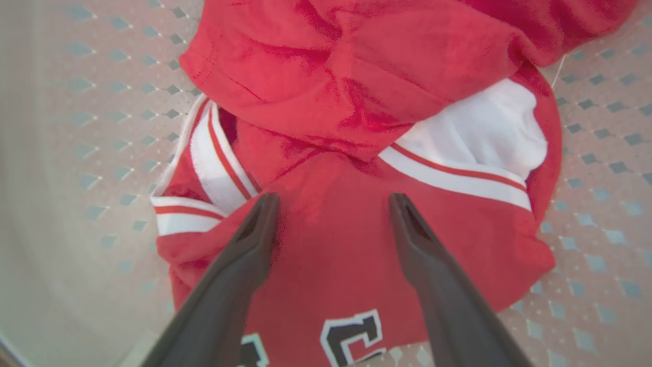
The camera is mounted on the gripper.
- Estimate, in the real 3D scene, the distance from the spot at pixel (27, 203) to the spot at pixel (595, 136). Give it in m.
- around 0.221 m
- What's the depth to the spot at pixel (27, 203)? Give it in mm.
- around 108 mm
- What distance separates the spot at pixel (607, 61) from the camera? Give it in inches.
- around 4.1 in
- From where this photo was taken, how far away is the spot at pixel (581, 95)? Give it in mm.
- around 112 mm
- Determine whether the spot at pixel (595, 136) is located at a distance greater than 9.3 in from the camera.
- no
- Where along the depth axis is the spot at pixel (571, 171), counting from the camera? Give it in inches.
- around 4.3 in
